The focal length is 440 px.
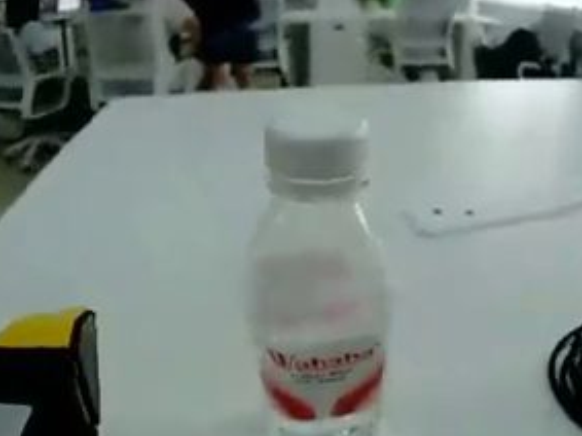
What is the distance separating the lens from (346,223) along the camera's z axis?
0.449ft

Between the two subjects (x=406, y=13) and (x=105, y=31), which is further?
(x=406, y=13)

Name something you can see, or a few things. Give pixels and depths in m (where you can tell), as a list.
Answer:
- flat white strip (506, 212): 0.413 m
- small clear water bottle (317, 291)
- white table (496, 136): 0.608 m

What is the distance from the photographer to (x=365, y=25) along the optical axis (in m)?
2.901

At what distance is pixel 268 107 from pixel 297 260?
68.3cm

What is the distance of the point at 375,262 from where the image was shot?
0.145 meters

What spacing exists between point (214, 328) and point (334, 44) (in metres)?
2.954

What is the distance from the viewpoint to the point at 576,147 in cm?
55.8

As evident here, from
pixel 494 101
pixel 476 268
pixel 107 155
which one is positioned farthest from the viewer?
pixel 494 101

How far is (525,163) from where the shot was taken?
519 mm

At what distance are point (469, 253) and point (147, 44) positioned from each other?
2300 mm

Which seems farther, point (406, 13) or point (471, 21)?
point (406, 13)

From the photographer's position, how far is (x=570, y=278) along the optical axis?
0.310m

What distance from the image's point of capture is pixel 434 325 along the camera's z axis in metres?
0.290

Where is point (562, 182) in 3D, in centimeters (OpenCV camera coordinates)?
(33.1, -3.1, 46.2)

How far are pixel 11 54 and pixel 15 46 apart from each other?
0.110m

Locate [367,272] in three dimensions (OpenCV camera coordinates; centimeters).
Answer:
(2.4, 1.8, 14.1)

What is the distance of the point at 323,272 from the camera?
5.37 inches
